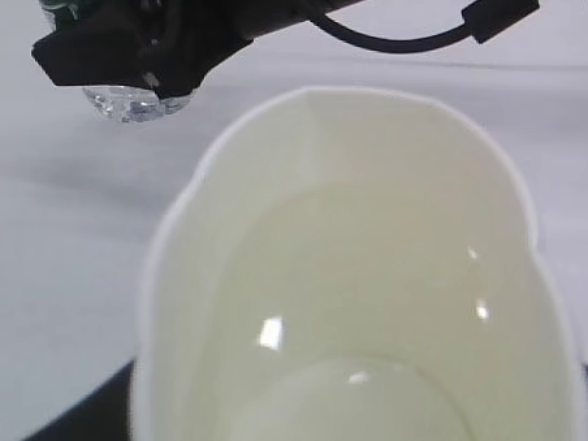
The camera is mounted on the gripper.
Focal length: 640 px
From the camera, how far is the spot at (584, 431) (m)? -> 0.074 m
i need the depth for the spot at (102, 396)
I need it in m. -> 0.089 m
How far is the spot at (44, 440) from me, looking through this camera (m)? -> 0.078 m
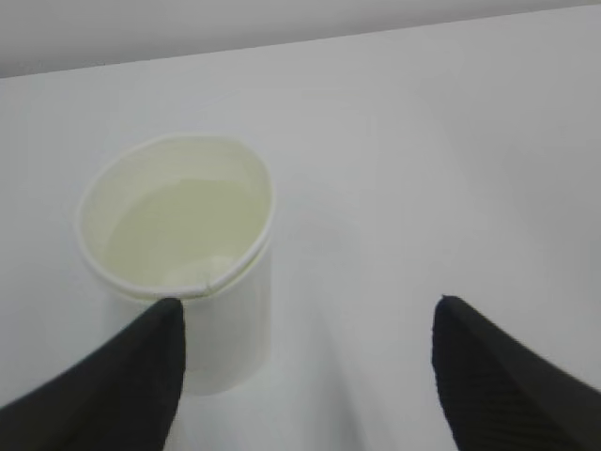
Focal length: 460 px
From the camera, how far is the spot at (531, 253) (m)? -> 0.279 m
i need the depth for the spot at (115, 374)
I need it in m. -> 0.084 m
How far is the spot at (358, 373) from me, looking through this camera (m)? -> 0.236 m
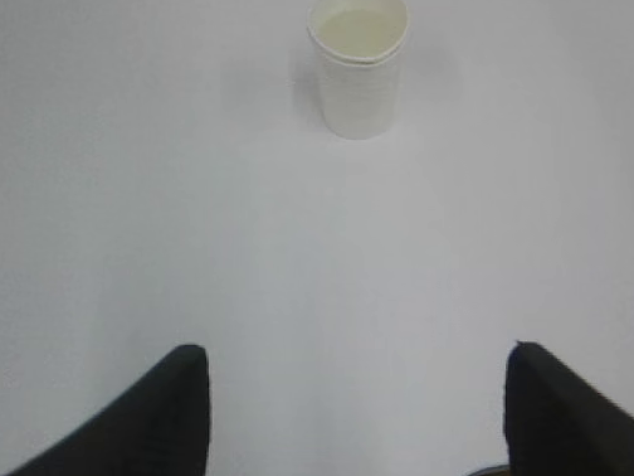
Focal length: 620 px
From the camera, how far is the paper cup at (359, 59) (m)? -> 0.307 m
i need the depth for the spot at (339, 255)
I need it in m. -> 0.333 m
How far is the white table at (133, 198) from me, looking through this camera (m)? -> 0.361 m
